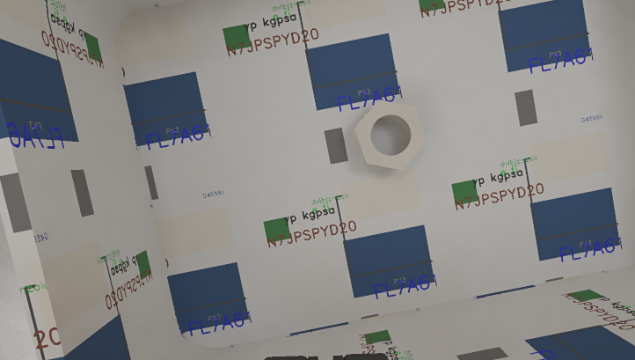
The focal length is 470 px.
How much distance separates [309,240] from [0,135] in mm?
119

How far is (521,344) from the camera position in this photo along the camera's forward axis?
151 millimetres

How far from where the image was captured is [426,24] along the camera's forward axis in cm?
19.8

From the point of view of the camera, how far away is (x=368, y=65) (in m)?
0.199

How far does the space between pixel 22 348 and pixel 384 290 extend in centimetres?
16.3

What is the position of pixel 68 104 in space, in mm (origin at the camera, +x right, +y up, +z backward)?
(-78, 24, -150)

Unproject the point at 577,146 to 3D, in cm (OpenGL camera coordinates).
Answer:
(11.2, 1.4, -20.0)

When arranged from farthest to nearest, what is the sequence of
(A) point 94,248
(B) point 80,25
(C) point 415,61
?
(C) point 415,61, (B) point 80,25, (A) point 94,248

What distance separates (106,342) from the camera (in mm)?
142

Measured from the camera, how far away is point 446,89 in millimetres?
199

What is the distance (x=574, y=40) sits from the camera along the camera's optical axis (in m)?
0.198

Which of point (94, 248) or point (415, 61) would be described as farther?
point (415, 61)

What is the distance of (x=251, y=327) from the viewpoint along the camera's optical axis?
20.4cm

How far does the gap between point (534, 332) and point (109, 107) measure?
0.174 metres

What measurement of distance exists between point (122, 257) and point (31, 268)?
45 millimetres

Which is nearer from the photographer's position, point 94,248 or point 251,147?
point 94,248

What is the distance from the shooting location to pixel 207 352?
0.200m
